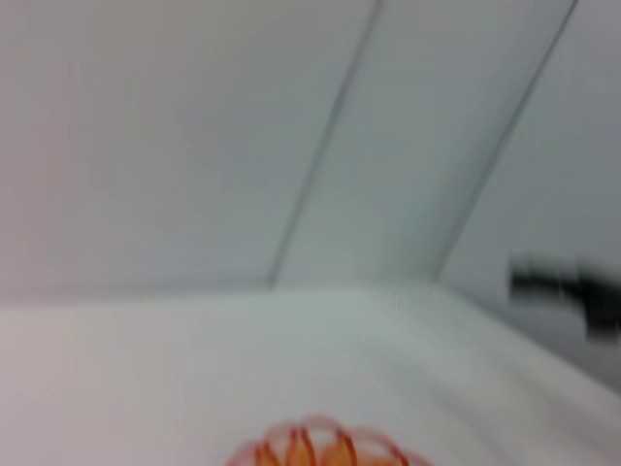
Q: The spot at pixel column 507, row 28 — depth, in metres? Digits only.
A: 0.728
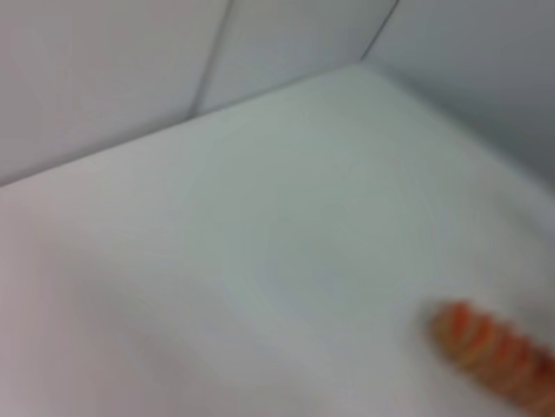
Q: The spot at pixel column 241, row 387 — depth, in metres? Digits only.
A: 0.337
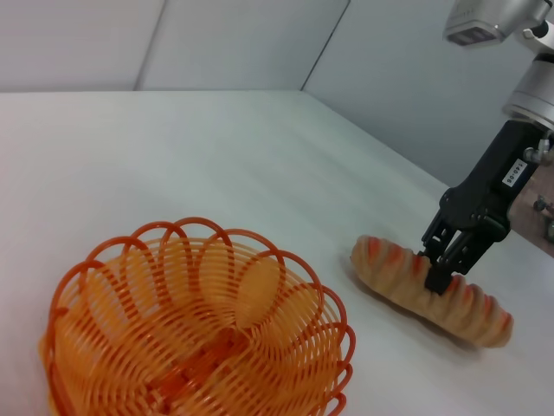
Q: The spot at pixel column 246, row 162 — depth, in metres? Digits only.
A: 0.531
